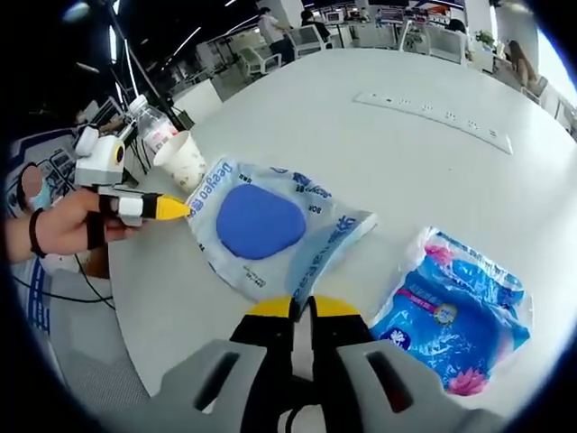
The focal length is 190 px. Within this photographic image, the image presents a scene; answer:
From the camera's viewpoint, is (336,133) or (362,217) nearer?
(362,217)

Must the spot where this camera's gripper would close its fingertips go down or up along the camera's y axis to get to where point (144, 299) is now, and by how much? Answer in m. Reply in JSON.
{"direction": "down", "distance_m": 0.069}

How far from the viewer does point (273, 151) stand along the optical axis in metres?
0.261

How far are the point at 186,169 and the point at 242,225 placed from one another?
0.396ft

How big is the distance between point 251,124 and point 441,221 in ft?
1.158

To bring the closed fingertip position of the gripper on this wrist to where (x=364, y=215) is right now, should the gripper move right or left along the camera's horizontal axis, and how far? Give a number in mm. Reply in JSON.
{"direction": "right", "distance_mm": 43}

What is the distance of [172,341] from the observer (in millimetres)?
140

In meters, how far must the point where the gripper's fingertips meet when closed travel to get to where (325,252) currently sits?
0.030

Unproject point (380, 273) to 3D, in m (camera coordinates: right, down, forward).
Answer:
(0.065, 0.049, 0.133)

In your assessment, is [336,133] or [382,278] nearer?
[382,278]

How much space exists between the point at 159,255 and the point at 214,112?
1.540ft

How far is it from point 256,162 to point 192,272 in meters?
0.167

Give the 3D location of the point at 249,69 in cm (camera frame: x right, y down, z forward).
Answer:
(-80.6, -236.2, 248.0)

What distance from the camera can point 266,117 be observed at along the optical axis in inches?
13.31

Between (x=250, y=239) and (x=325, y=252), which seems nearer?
(x=325, y=252)

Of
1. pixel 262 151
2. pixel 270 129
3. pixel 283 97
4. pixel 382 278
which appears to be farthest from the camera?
pixel 283 97

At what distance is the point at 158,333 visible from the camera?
0.486 feet

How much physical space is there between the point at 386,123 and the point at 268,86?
41.5 cm

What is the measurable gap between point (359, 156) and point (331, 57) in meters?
0.639

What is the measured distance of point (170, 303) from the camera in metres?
0.168

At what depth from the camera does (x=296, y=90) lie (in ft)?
1.271

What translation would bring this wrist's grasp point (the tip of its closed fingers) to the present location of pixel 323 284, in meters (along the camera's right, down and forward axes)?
(0.009, 0.003, 0.015)

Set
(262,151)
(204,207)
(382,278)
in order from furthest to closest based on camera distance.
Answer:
(262,151), (204,207), (382,278)

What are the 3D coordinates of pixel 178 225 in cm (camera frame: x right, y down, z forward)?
(-17.1, 2.2, 23.7)

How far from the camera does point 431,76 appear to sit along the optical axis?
304 mm

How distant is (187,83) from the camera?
137.43 inches

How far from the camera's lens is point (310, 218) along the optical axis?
16.9cm
